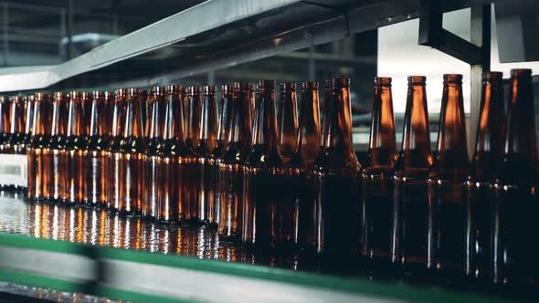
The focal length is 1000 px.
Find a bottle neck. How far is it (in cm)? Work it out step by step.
Location: (452, 129)
Edges: (451, 82), (453, 168)
Span in the image = √((453 - 451)² + (168 - 82)²) = 86 px
Real span ≈ 9.7 cm
Distance = focal length · real span / span in the image = 1000 · 9.7 / 86 = 112.8 cm
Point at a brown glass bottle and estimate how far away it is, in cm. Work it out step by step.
Location: (485, 174)
Edges: (476, 276), (494, 72)
Span in the image = √((494 - 476)² + (276 - 72)²) = 205 px
Real span ≈ 22.1 cm
Distance = focal length · real span / span in the image = 1000 · 22.1 / 205 = 107.8 cm
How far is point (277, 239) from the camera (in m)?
1.252
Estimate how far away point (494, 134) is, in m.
1.073
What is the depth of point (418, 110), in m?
1.148
